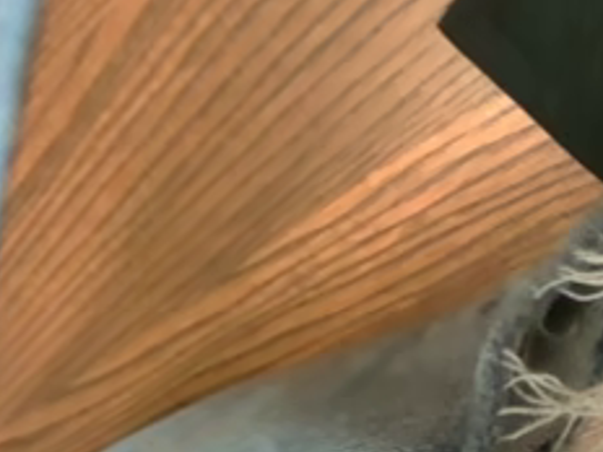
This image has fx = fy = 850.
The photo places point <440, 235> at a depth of 34.3 centimetres.
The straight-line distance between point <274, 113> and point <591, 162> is 13.4 centimetres.
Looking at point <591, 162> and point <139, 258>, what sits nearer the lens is point <591, 162>.
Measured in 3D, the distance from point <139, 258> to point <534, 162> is 20.0 centimetres.
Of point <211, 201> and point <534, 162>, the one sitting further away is point <211, 201>.
